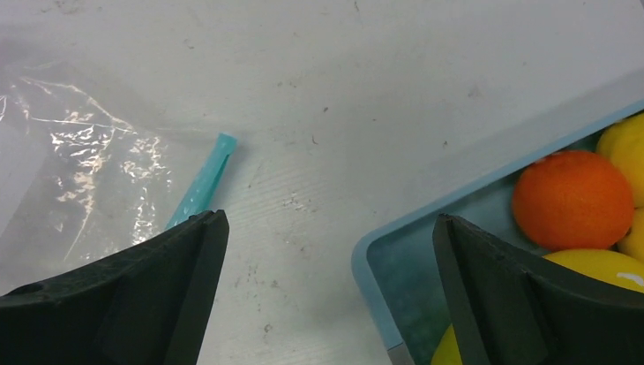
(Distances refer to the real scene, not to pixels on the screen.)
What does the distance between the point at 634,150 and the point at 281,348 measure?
0.982ft

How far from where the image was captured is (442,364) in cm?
24.0

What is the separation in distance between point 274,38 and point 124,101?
0.462 feet

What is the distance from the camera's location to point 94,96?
0.34 meters

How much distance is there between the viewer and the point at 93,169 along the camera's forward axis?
32.7 cm

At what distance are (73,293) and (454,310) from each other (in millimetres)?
108

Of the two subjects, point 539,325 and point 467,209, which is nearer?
point 539,325

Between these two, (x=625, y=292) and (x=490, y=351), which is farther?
(x=490, y=351)

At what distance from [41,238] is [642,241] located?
465 millimetres

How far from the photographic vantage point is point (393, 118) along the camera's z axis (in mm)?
326

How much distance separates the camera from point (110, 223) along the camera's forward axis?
320 millimetres

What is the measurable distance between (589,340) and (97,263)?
0.337ft

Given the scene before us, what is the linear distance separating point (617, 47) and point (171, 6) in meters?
0.41

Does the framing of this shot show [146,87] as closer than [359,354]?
No

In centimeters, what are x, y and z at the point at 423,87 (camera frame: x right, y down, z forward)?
(8.8, -8.2, 32.9)

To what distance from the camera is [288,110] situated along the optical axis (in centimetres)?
32.9

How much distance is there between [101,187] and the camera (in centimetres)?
32.4

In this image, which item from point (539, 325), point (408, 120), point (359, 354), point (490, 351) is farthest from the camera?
point (408, 120)

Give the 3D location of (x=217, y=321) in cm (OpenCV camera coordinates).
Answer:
(-8.2, 10.9, 30.8)

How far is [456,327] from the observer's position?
0.405 feet

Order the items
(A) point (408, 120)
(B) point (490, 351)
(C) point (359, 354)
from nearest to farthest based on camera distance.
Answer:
(B) point (490, 351) < (C) point (359, 354) < (A) point (408, 120)

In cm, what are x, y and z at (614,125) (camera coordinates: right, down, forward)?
(22.2, -4.3, 27.8)

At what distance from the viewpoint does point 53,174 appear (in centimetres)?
32.7
